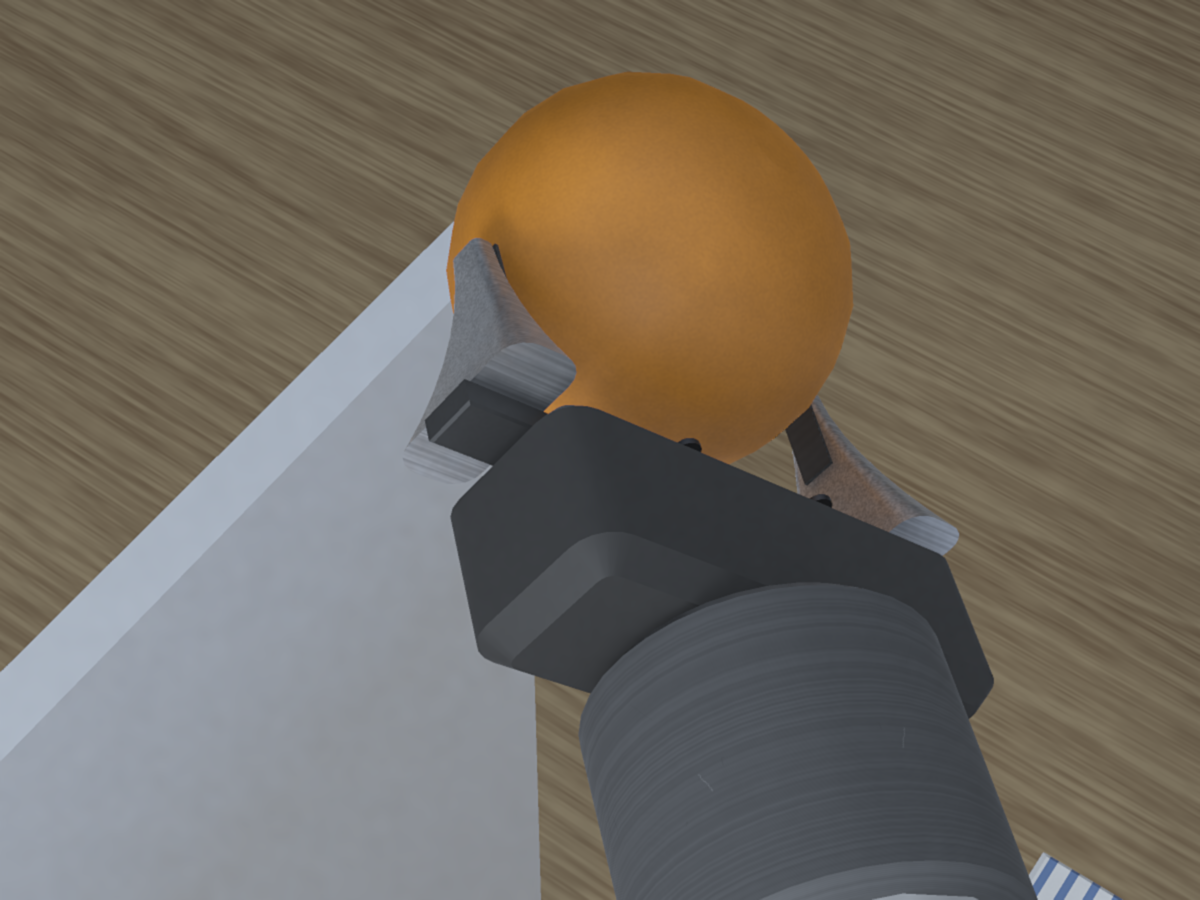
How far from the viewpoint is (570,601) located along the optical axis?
33.9 cm

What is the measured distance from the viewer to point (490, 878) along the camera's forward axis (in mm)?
1034

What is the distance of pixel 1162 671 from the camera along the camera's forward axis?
1.51 meters

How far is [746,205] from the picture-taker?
1.301 ft

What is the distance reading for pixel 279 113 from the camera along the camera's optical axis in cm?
182.7

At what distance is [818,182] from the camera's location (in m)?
0.42

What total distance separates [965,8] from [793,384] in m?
1.58

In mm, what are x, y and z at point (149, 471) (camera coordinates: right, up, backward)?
(-342, -16, -1602)

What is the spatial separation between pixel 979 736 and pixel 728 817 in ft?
3.91

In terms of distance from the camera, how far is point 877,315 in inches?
66.95

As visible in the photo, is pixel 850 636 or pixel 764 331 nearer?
pixel 850 636

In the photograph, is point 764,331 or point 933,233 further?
point 933,233

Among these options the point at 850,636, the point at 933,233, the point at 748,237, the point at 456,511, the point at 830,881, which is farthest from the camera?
the point at 933,233

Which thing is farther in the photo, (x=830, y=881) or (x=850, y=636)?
(x=850, y=636)

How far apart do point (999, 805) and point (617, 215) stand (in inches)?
5.09

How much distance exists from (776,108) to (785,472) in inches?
15.34

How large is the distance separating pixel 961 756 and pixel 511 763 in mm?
654

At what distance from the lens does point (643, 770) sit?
0.34 meters

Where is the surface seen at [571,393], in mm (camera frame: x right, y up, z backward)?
(-5, 11, -402)

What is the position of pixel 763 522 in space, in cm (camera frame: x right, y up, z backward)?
(2.9, -1.3, -36.8)

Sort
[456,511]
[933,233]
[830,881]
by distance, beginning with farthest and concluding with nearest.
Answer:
[933,233], [456,511], [830,881]

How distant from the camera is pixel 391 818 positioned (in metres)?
0.87

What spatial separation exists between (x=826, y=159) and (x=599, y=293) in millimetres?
1440
